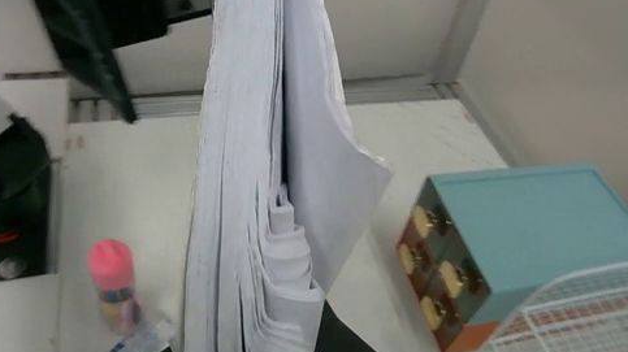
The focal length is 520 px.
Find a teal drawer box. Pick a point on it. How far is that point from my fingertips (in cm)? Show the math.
Where the fingertips would meet: at (279, 285), depth ≈ 14.9 cm
Teal drawer box: at (490, 235), depth ≈ 54.6 cm
Forward = object depth - fingertip depth = 54.6 - 14.9 = 39.7 cm
Right of the fingertips ≈ 21.1 cm
Down from the fingertips ≈ -0.1 cm
Distance = sqrt(forward^2 + right^2 + down^2) = sqrt(39.7^2 + 21.1^2 + (-0.1)^2) = 45.0 cm
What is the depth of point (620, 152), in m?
0.681
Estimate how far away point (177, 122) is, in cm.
82.0
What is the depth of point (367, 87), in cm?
97.4
